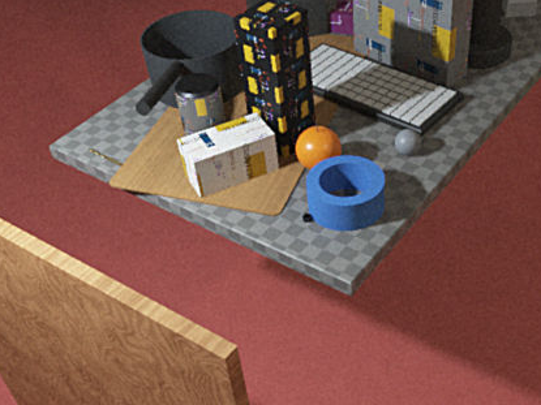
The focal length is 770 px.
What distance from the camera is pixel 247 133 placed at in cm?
115.0

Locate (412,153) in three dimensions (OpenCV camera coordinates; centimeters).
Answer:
(21.7, -7.6, 117.1)

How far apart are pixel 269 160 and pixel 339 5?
18.43 inches

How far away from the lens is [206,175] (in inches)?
44.58

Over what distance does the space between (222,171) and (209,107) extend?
97 millimetres

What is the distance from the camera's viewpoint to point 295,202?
3.703ft

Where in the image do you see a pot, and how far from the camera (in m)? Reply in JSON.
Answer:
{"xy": [185, 44], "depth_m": 1.432}

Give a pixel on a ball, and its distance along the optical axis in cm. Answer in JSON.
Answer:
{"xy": [407, 142], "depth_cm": 116.0}

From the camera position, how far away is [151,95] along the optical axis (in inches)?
45.40

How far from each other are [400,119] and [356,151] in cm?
9.5

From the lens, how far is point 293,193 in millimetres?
1145

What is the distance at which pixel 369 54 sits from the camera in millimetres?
1405

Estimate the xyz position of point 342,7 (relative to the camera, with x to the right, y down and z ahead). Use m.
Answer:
(0.137, -0.370, 1.487)

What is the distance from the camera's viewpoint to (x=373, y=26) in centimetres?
136.3

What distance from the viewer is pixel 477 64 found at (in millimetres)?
1343
